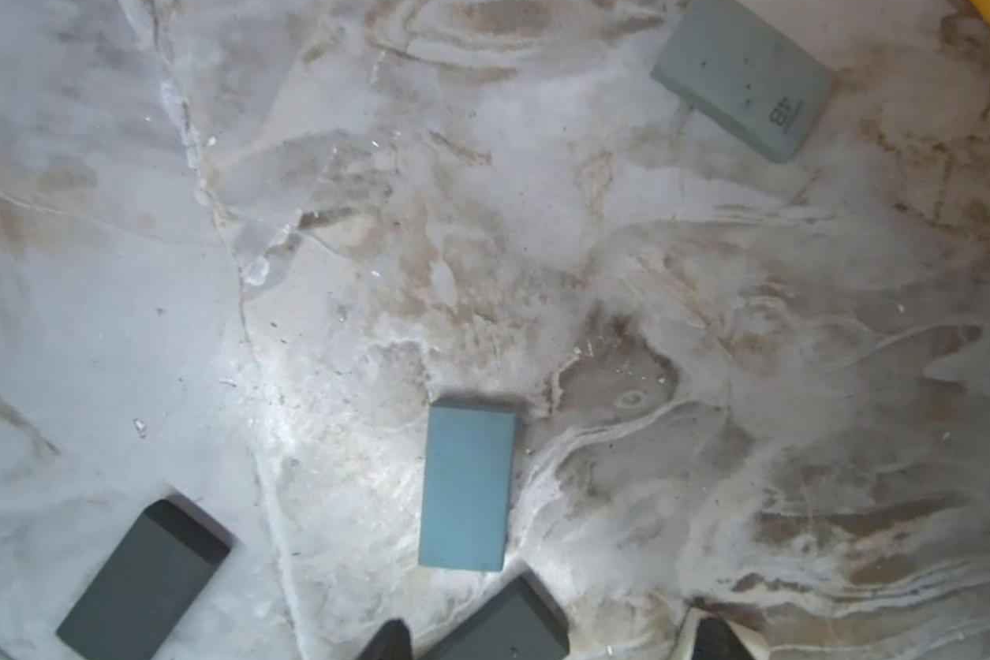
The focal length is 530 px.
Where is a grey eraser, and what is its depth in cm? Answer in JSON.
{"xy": [743, 71], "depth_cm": 14.3}
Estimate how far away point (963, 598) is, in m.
0.169
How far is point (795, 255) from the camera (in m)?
0.157
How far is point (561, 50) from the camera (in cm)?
15.0
